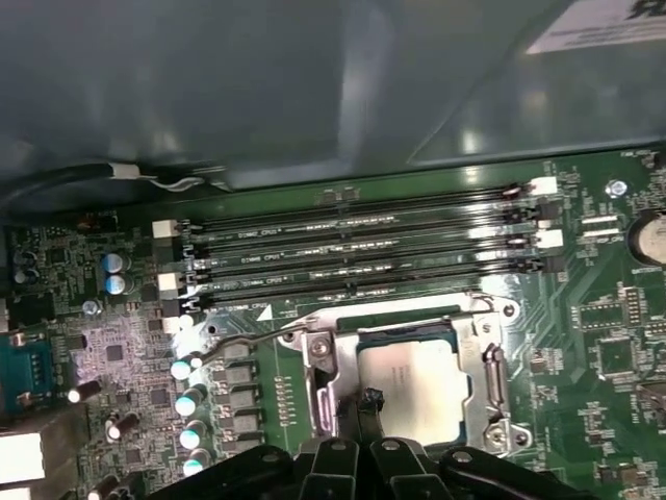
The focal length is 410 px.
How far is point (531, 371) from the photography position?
17.8 cm

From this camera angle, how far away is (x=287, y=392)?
0.177 metres

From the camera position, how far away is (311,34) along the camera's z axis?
0.216 feet

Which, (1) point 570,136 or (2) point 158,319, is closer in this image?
(1) point 570,136

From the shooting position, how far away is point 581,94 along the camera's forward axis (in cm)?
10.3

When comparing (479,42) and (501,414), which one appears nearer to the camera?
(479,42)

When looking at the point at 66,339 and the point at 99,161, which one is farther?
the point at 66,339

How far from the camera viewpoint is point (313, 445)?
0.112m

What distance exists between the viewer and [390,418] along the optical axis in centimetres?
17.0

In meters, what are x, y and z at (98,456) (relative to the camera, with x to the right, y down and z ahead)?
(-0.101, 0.087, 0.177)

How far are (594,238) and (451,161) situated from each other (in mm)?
72

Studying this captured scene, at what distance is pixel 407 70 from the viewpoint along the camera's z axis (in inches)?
3.16

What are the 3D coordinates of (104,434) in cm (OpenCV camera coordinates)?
(-9.9, 7.8, 17.7)

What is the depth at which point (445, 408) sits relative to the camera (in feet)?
0.558

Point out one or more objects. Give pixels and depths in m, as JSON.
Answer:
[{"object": "motherboard", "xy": [593, 343], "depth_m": 0.178}, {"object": "cpu", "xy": [411, 382], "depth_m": 0.169}]

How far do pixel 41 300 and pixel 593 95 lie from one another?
20.8 centimetres

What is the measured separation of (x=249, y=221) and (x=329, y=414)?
8.7 centimetres

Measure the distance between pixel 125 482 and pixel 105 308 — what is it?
74mm
